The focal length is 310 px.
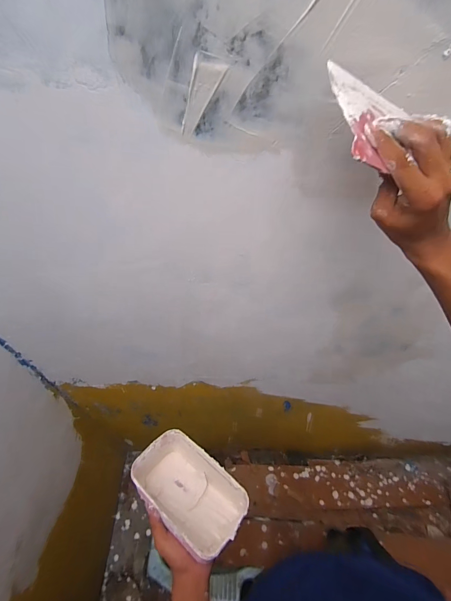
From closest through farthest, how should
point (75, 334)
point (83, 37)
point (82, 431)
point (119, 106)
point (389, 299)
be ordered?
point (83, 37), point (119, 106), point (389, 299), point (75, 334), point (82, 431)

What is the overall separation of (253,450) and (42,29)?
1.517m

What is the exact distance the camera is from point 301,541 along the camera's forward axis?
1.252 m

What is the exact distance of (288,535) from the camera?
1261 mm

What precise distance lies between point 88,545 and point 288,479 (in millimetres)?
812

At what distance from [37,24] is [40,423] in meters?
0.933

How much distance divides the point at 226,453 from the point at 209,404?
35.4cm

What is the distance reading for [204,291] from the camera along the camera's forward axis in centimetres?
65.0

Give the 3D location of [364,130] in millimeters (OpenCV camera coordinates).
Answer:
(126, -154, 281)

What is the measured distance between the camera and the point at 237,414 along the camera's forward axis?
1.259 m

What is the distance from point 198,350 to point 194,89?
602 mm

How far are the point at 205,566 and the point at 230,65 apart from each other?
68.4cm

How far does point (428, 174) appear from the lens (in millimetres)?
278

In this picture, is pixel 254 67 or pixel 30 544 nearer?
pixel 254 67

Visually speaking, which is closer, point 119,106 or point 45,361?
point 119,106

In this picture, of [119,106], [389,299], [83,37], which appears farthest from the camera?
[389,299]

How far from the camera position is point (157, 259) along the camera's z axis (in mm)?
579

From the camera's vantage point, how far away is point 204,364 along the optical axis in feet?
2.863

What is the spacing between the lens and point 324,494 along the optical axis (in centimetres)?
139.3

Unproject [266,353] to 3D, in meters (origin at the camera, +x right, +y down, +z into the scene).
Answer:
(0.109, 0.139, 0.820)

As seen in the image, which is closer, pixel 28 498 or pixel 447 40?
pixel 447 40

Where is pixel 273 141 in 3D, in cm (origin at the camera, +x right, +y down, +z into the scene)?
(6.1, -20.1, 39.3)

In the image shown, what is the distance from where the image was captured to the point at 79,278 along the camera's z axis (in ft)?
2.029
